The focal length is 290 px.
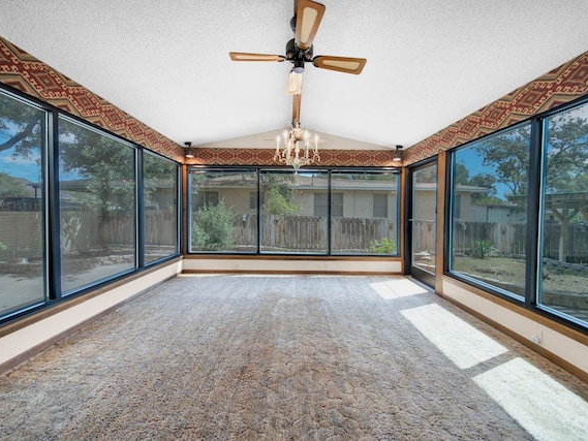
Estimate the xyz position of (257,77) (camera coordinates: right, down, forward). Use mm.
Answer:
(-449, -1756, 3603)

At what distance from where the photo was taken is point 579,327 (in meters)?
2.29

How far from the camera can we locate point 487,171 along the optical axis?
385 centimetres

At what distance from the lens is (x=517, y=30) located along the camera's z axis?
217cm

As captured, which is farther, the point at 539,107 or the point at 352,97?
the point at 352,97

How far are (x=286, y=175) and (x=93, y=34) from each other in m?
4.01

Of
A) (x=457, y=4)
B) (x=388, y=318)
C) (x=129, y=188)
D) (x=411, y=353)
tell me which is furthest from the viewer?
(x=129, y=188)

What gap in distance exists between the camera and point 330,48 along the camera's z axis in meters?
2.88

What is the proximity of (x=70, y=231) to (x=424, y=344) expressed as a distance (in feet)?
12.3

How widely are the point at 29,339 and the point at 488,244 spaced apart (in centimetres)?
512

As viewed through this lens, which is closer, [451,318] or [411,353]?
[411,353]

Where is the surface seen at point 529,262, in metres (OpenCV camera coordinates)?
(2.25, 0.40, 2.81)

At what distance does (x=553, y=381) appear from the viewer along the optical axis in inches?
86.0

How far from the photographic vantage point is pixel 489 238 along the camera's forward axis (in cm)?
395

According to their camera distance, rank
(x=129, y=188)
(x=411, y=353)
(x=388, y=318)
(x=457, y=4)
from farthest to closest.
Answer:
(x=129, y=188) > (x=388, y=318) > (x=411, y=353) > (x=457, y=4)

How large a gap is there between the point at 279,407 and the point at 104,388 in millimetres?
1229

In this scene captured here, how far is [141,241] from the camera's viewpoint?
14.5ft

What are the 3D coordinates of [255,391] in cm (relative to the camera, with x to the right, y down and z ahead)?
(-26, 118, 200)

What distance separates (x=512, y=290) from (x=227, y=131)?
4811 mm

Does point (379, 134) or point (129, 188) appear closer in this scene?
point (129, 188)

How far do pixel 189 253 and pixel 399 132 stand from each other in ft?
14.9

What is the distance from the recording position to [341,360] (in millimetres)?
2444

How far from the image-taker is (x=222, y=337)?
9.42 ft
